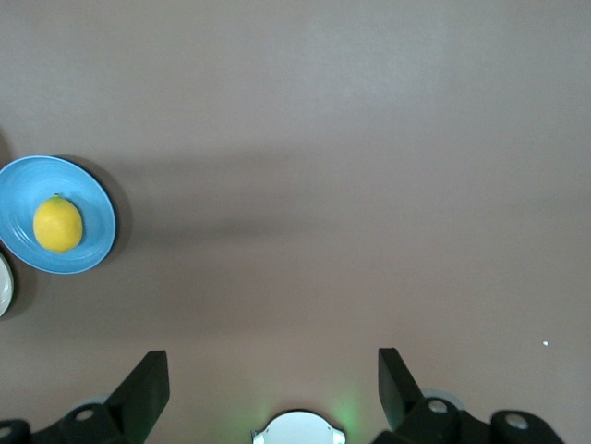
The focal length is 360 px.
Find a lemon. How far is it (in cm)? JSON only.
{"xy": [56, 221], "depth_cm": 53.3}
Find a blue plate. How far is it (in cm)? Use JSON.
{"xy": [31, 179], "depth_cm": 56.3}
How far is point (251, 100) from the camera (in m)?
0.538
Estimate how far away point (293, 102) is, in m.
0.538
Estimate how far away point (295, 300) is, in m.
0.639
